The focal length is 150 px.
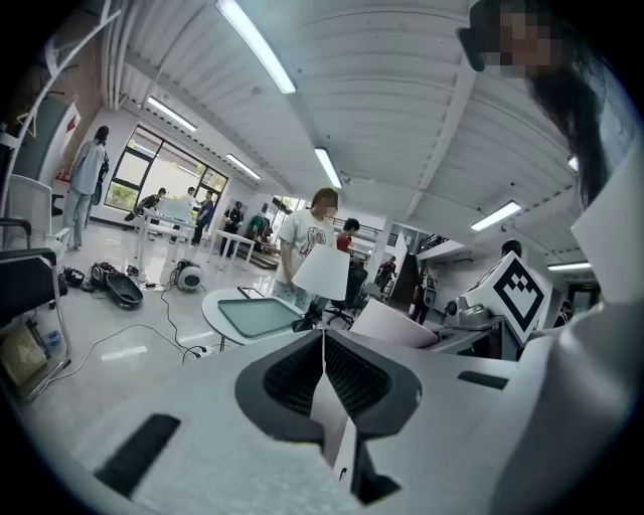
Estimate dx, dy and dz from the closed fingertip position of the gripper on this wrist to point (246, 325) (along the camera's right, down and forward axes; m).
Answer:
(-0.279, 0.186, 0.362)

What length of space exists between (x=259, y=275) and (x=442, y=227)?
5045mm

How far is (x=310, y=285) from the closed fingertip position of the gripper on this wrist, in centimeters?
39.6

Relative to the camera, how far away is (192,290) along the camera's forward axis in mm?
1611

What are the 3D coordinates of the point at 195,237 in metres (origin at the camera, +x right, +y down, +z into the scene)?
(-3.545, -0.533, 3.484)

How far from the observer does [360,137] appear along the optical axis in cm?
195.8

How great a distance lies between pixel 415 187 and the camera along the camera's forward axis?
8.372 ft

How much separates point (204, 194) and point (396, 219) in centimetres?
599.3

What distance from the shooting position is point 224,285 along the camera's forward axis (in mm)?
2264

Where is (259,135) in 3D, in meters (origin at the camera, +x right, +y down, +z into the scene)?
(-1.326, -2.512, 2.501)

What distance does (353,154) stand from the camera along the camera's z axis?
242.7cm

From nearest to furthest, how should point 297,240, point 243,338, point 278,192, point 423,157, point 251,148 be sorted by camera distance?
point 243,338 → point 297,240 → point 423,157 → point 251,148 → point 278,192

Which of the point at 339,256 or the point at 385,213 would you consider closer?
the point at 339,256

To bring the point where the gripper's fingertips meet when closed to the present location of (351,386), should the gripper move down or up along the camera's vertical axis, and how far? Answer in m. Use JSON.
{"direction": "down", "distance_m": 0.020}

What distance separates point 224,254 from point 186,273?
4.929ft

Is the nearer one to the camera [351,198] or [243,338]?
[243,338]

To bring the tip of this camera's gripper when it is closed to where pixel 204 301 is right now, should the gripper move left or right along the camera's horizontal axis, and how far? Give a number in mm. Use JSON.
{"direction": "left", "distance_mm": 475}

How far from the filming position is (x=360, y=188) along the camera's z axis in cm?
353.0

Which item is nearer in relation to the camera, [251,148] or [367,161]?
[367,161]

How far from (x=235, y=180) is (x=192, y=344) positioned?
215.49 inches

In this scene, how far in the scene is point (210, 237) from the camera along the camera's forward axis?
4.34 meters

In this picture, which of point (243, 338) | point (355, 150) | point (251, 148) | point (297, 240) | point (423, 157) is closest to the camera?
point (243, 338)

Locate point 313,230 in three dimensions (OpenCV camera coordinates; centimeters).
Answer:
(-8.1, -21.0, 120.2)

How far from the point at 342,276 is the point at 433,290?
10.872 feet

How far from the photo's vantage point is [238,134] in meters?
2.53

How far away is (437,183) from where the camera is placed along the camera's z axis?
2.23m

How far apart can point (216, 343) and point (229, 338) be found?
1.02 metres
